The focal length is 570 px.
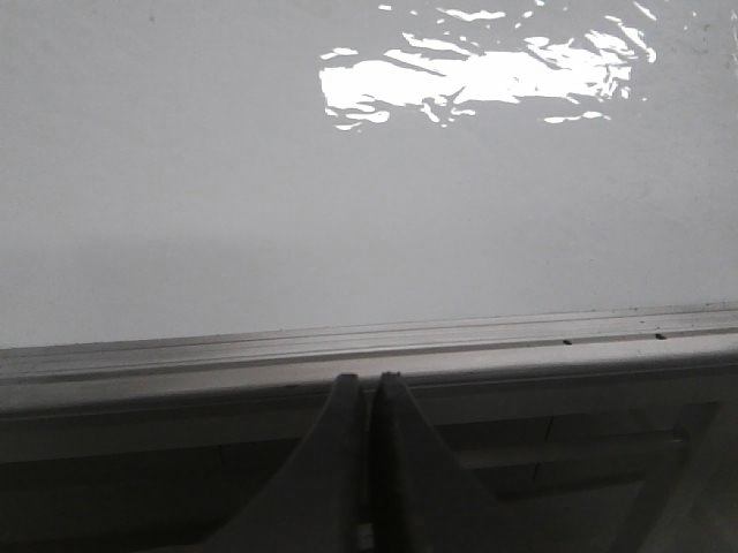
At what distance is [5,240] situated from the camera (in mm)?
190

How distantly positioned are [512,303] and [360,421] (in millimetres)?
120

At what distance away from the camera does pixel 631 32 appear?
0.221 meters

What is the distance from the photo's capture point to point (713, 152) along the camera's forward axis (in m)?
0.216

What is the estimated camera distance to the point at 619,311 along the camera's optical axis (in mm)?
204

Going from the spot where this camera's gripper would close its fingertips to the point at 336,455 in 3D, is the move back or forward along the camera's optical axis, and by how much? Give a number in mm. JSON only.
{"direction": "back", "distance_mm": 35}

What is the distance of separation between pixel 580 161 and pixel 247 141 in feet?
0.399

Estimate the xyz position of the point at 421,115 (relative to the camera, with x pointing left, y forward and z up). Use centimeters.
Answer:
(-1.9, 20.8, 5.0)

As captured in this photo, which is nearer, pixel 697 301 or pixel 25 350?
pixel 25 350

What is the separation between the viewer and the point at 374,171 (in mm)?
203

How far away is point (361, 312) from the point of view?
19.4 cm

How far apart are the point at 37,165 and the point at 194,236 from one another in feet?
0.191

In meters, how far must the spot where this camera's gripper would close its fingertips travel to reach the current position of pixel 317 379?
0.064

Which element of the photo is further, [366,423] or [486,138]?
[486,138]

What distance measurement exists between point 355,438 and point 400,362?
9.8 cm

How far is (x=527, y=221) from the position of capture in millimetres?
205

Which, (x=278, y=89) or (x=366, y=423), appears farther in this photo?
(x=278, y=89)

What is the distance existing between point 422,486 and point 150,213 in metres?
0.151

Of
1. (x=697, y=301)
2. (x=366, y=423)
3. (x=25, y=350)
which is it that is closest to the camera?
(x=366, y=423)

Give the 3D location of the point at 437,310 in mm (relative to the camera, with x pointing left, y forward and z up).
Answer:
(-24, 197, -20)

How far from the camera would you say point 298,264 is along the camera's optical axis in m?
0.195

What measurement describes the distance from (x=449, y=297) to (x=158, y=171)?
0.110 metres

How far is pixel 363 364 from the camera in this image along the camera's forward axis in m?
0.183

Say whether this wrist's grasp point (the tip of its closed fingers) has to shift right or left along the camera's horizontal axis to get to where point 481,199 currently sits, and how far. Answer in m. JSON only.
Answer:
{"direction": "right", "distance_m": 0.041}

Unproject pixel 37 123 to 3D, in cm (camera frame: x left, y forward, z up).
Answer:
(11.4, 19.7, 4.4)

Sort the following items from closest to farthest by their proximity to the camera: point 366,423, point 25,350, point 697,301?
point 366,423
point 25,350
point 697,301

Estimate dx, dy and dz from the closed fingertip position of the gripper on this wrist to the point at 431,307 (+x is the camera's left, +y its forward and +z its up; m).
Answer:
(-0.022, 0.081, 0.014)
